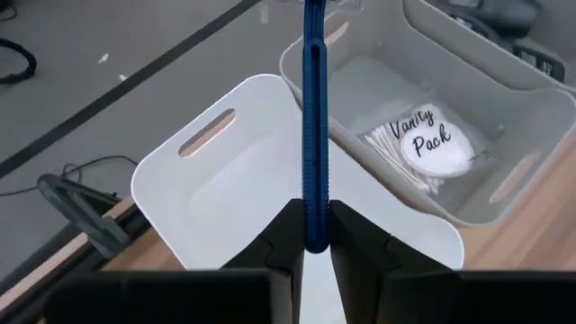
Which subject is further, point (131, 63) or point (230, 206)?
point (131, 63)

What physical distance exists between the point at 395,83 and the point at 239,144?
6.92 inches

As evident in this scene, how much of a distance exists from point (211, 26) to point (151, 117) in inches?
22.22

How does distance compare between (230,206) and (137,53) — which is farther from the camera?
(137,53)

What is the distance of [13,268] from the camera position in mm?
1038

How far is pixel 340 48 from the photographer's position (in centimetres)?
29.5

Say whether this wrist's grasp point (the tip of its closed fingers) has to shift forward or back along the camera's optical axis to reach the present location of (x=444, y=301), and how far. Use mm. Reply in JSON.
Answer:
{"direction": "back", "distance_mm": 72}

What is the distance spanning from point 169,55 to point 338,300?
146.3 centimetres

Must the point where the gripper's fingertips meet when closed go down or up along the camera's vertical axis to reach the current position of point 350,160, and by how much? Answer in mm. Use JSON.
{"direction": "up", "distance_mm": 23}

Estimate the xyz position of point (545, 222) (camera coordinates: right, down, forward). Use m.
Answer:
(0.227, 0.051, 0.256)

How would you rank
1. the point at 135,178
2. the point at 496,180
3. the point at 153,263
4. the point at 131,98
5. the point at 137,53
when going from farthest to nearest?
the point at 137,53
the point at 131,98
the point at 153,263
the point at 496,180
the point at 135,178

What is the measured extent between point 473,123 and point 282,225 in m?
0.279

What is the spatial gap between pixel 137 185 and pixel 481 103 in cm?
29.8

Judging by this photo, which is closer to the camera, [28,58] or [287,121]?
[287,121]

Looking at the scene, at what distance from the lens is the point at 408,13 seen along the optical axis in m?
0.265

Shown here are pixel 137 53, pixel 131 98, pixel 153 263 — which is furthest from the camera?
pixel 137 53

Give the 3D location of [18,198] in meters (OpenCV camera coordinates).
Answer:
(-1.073, 0.130, 1.138)

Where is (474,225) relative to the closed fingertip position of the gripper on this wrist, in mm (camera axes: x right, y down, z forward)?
(104, 18, 69)

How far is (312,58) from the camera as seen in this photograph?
0.380 ft

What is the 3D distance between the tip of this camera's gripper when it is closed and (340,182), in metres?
0.163

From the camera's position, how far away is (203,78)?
4.401 ft

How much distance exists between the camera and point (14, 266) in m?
1.041

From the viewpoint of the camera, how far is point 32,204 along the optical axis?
3.697 feet

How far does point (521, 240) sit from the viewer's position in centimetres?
25.1

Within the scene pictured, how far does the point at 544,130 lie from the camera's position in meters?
0.222

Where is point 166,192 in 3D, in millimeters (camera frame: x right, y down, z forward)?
(-100, 21, 233)

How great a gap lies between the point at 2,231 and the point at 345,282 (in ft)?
4.954
